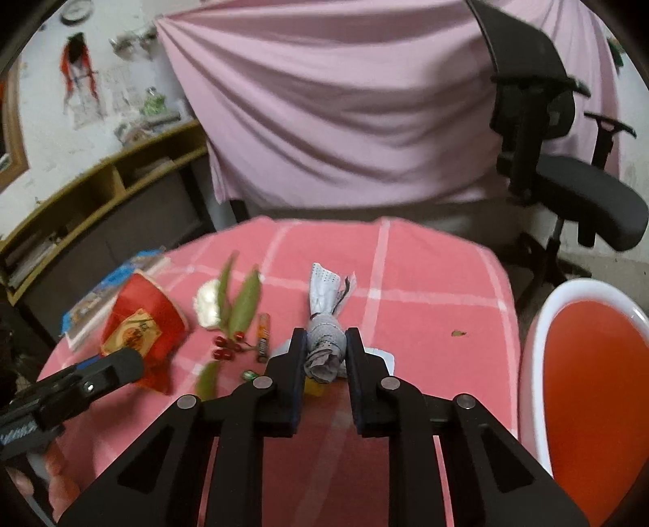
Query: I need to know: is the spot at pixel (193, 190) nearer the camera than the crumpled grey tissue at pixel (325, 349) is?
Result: No.
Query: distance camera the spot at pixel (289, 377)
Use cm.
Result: Roughly 7.9 cm.
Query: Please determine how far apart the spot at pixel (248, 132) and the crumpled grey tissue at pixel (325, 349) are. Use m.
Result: Roughly 0.997 m.
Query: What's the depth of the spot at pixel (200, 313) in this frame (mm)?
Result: Roughly 189 mm.
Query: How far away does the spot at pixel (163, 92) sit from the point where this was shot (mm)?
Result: Roughly 768 mm.
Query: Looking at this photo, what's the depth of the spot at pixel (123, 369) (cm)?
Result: Roughly 9.4 cm.
